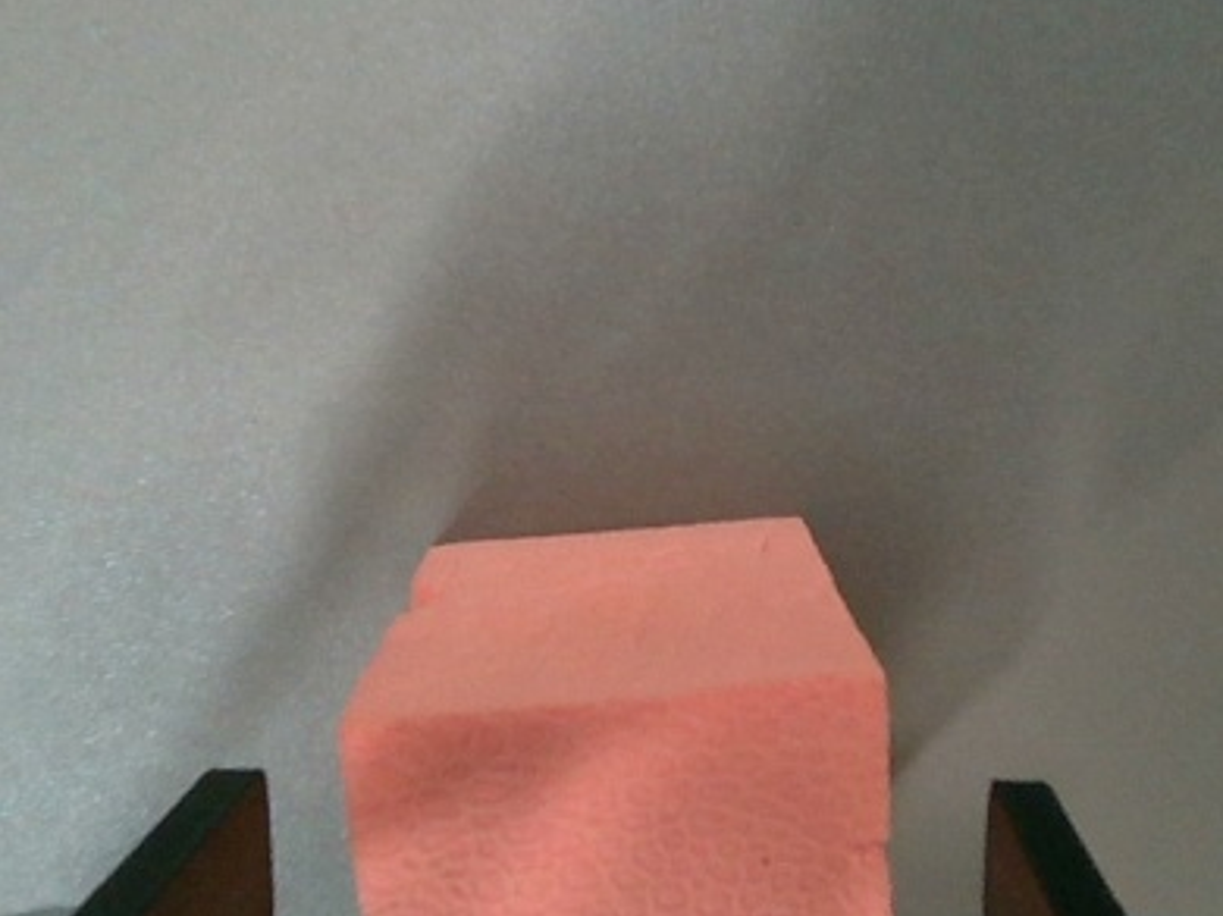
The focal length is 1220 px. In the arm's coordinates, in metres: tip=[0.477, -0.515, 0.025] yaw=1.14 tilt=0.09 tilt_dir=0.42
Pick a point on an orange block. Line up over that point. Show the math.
Orange block: pixel (625, 845)
Spot straight below the gripper: (629, 849)
Error right in the picture ≈ 0.000 m
Error up in the picture ≈ 0.020 m
Picture right, in the arm's axes = (cos(yaw), sin(yaw)) = (cos(1.14), sin(1.14)) = (0.418, 0.909)
Picture up, in the arm's axes = (-sin(yaw), cos(yaw)) = (-0.909, 0.418)
Move = error right * picture right + error up * picture up = 0.000 * (0.418, 0.909) + 0.020 * (-0.909, 0.418) = (-0.018, 0.008) m
Target = tip + move = (0.477, -0.515) + (-0.018, 0.008) = (0.459, -0.507) m
Length of the move = sqrt((-0.018)^2 + 0.008^2) = 0.01970 m
Lined up before moving (within 0.02 m)? 0.01970 < 0.02, so yes
